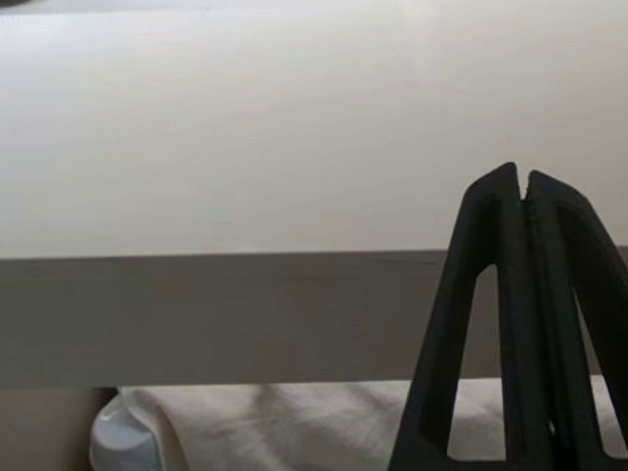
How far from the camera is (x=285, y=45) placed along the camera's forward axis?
0.50 meters

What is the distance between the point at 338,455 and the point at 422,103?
0.36m

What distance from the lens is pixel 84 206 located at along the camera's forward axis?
0.41 metres

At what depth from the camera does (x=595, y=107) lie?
424 mm

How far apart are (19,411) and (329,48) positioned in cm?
34.6

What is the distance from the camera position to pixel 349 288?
1.261 ft

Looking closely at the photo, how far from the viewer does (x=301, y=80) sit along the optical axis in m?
0.47

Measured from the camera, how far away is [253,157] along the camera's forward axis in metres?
0.43

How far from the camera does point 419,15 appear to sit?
508 mm

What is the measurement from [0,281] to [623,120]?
299 millimetres

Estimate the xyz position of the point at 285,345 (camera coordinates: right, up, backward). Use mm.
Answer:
(-12, -52, -419)

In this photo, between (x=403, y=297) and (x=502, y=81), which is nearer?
(x=403, y=297)

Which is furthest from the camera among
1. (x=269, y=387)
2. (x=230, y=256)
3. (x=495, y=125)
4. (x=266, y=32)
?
(x=269, y=387)

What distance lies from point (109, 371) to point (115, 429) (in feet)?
0.92

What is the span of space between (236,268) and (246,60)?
0.15 metres

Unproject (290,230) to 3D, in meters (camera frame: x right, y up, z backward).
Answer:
(-0.009, 0.002, -0.384)

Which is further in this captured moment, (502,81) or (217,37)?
(217,37)

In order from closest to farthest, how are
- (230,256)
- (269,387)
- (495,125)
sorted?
(230,256), (495,125), (269,387)

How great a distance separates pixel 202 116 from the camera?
1.492 ft

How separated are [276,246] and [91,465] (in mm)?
457

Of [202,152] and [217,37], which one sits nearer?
[202,152]

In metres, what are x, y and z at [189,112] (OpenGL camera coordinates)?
(-0.062, 0.063, -0.460)

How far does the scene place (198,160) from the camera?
0.43 m
